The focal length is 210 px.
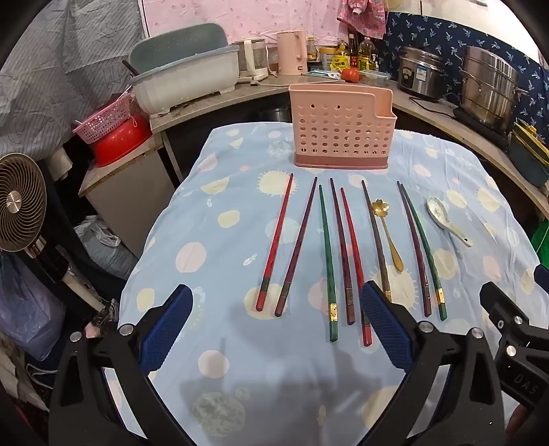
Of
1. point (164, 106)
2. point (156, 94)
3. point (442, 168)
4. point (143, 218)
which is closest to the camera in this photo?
point (442, 168)

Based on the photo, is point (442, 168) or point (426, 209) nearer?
point (426, 209)

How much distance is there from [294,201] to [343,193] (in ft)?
0.263

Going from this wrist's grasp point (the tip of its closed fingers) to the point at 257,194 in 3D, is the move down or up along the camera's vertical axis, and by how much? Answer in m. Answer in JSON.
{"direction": "up", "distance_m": 0.080}

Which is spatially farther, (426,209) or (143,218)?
(143,218)

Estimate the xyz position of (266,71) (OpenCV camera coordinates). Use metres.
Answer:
(-0.039, -0.712, 0.812)

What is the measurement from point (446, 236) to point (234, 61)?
0.818 meters

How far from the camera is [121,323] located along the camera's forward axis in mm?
200

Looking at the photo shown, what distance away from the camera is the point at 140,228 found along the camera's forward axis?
737 mm

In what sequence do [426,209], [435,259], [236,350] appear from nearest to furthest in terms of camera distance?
[236,350] < [435,259] < [426,209]

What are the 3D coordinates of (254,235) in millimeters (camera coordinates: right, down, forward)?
(-28, 17, 281)

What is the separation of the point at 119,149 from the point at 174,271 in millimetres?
647

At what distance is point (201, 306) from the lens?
0.215 metres

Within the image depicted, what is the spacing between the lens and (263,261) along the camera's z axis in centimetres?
25.4

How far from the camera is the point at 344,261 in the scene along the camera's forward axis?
0.790 ft

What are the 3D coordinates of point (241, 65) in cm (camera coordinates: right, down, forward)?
(-15.4, -72.8, 76.6)

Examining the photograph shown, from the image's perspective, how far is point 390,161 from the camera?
0.378 meters

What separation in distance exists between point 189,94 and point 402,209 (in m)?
0.730

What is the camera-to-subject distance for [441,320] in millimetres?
168

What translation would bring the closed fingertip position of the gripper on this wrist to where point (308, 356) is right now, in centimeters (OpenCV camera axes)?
(3.3, 9.4, 4.2)

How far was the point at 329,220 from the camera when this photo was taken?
0.949ft

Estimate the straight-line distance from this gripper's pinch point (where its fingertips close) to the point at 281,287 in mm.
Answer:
106

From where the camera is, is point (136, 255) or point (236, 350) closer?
point (236, 350)

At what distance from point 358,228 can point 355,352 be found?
0.164 m

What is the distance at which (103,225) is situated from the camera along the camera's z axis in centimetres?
64.9

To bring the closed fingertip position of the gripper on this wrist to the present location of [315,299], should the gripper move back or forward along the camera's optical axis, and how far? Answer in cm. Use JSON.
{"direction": "forward", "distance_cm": 8.5}
